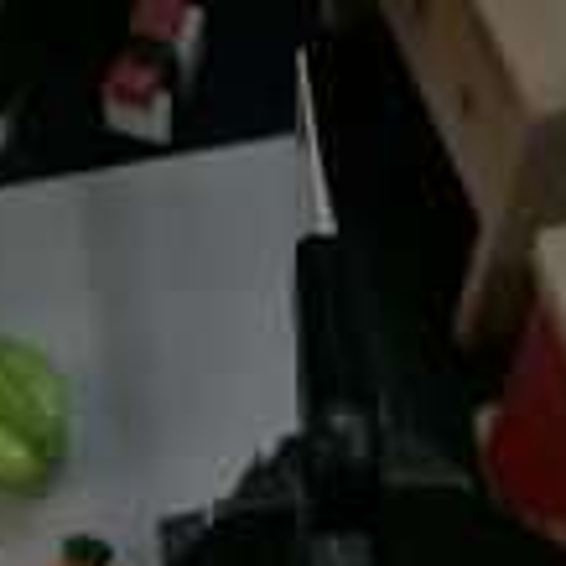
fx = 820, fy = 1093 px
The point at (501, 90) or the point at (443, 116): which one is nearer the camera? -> point at (501, 90)
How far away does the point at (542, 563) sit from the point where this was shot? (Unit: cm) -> 9.1
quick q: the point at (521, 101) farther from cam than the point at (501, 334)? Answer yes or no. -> no
